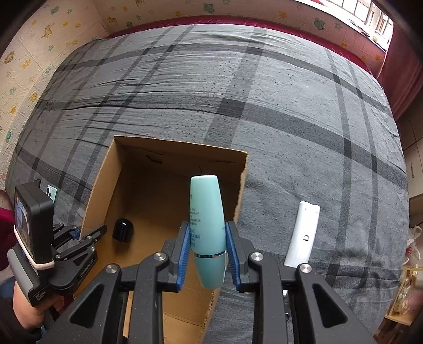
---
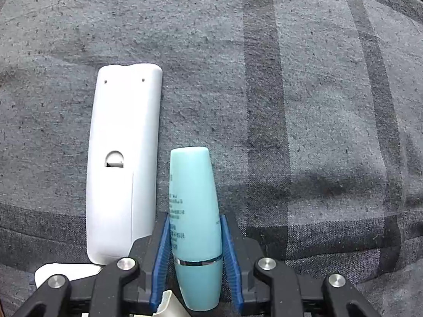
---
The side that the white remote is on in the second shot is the left.
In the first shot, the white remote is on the right.
